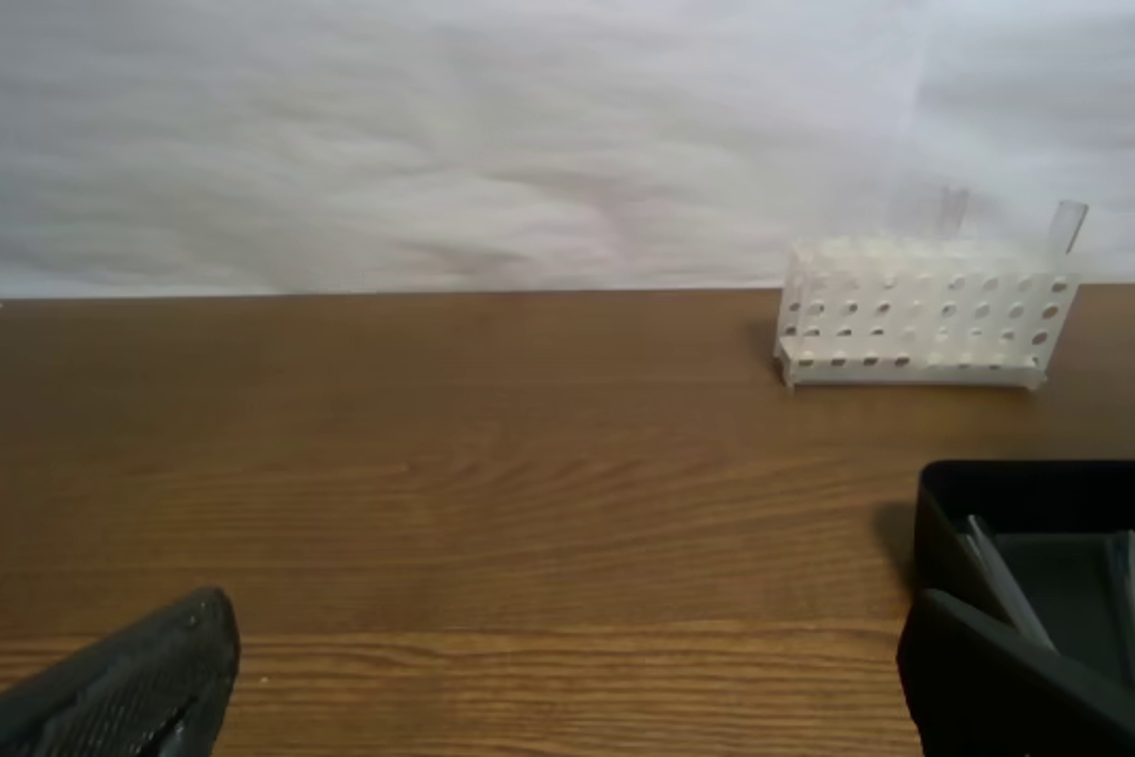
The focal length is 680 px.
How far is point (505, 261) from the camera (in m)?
0.62
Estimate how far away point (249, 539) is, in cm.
35.7
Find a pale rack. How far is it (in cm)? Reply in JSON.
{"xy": [906, 312], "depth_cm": 45.0}
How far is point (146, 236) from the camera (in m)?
0.61
